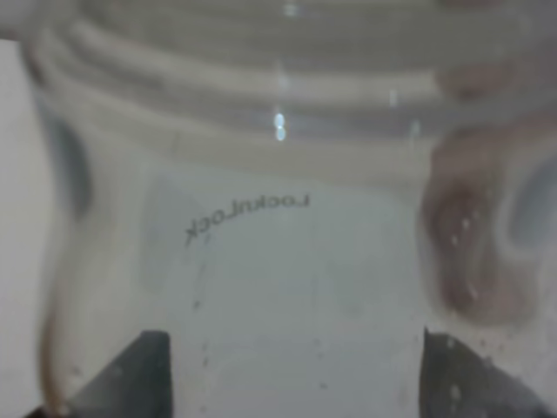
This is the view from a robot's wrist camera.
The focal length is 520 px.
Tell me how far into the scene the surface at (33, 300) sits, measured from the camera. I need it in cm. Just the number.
24.1
